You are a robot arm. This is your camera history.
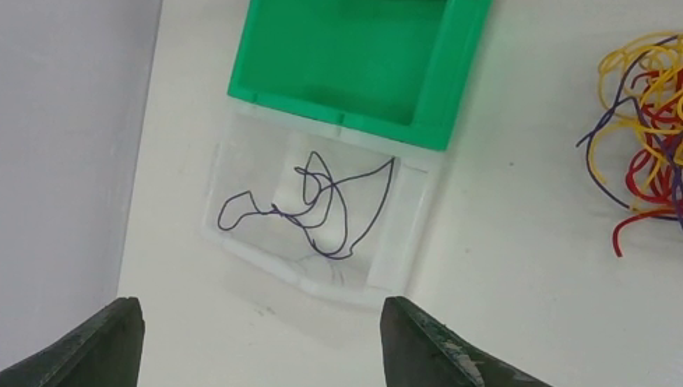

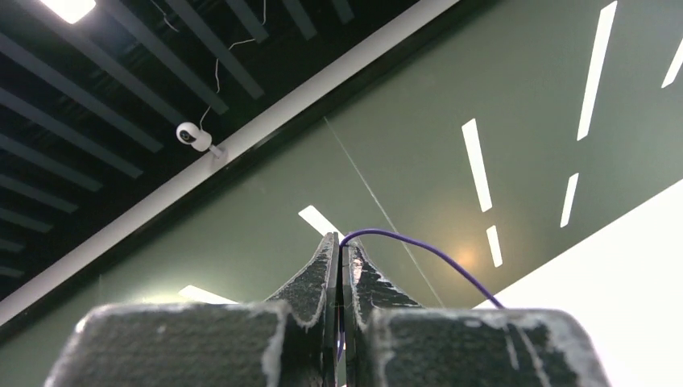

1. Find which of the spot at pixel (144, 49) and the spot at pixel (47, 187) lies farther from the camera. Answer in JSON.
{"value": "spot at pixel (47, 187)"}
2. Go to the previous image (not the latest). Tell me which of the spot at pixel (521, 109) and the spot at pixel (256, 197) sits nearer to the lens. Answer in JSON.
{"value": "spot at pixel (521, 109)"}
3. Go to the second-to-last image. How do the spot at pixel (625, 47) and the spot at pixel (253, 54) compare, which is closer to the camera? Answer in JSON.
{"value": "spot at pixel (625, 47)"}
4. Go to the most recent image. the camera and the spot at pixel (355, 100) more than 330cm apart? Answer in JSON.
{"value": false}
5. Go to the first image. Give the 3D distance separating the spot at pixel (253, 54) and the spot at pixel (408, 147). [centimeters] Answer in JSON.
{"value_cm": 15.9}
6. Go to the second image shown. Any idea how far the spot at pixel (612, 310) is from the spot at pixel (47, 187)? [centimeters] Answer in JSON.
{"value_cm": 267.4}
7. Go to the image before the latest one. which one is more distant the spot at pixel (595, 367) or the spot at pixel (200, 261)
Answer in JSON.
{"value": "spot at pixel (200, 261)"}
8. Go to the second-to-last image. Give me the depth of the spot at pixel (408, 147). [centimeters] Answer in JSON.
{"value_cm": 42.8}
